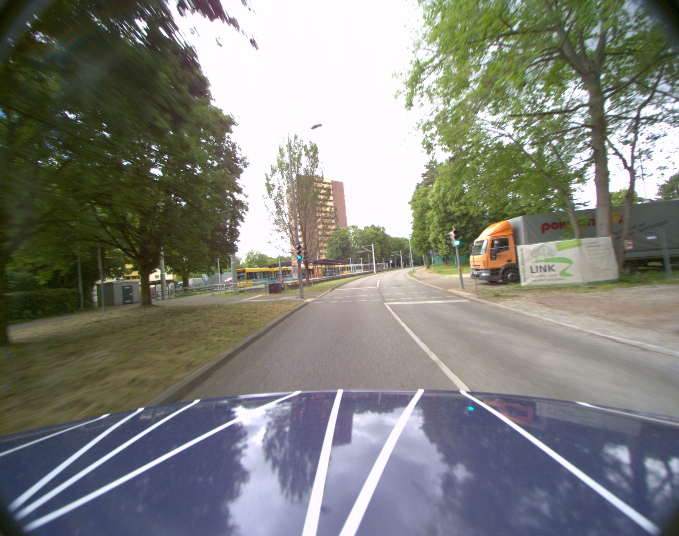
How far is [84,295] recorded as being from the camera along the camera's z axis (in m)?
15.4

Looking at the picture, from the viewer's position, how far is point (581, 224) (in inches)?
393

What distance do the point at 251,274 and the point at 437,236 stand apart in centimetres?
2549

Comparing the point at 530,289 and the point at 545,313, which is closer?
the point at 545,313

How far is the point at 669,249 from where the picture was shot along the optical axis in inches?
434

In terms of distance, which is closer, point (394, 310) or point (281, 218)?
point (394, 310)

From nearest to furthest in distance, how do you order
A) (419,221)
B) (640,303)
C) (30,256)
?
(640,303) < (30,256) < (419,221)

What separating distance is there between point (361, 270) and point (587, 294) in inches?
2373

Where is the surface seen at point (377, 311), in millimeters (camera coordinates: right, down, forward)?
(1327, 1475, 8664)

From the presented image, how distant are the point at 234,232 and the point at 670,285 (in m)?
17.3

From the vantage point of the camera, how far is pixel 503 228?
1235cm

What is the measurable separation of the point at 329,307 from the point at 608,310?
858 cm

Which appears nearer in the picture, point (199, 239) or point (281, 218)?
point (199, 239)

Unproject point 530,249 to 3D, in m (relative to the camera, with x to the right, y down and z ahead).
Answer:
(7.53, -0.86, 9.47)

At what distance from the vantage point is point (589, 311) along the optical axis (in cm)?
618

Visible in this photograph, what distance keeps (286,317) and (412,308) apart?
15.1 feet

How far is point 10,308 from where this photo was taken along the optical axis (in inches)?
435

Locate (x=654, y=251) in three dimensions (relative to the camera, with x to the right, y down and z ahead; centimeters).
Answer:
(1465, -90, 1115)

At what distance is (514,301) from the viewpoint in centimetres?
897

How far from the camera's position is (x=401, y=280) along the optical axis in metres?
23.4

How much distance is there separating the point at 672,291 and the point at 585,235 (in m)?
5.45

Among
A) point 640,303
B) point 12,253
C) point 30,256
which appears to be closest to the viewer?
point 12,253

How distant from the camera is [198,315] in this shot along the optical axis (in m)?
9.30
